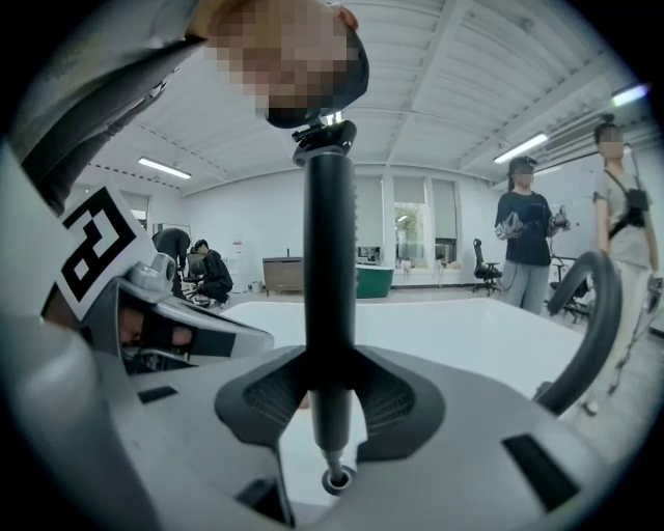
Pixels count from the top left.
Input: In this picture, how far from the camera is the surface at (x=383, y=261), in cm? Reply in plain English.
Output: Seen from the camera, the surface at (x=383, y=261) lies at a depth of 326.9 centimeters.
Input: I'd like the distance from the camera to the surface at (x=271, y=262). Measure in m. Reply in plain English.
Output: The distance from the camera to the surface at (x=271, y=262) is 2.777 meters.
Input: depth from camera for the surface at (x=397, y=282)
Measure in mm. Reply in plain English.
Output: Looking through the camera, the surface at (x=397, y=282) is about 3201 millimeters away.
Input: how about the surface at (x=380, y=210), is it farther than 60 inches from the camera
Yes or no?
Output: Yes
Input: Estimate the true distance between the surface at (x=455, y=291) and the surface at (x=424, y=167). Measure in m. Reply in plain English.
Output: The distance from the surface at (x=455, y=291) to the surface at (x=424, y=167) is 2.782 meters.
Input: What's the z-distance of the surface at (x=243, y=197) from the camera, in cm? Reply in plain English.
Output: Seen from the camera, the surface at (x=243, y=197) lies at a depth of 315.0 centimeters.
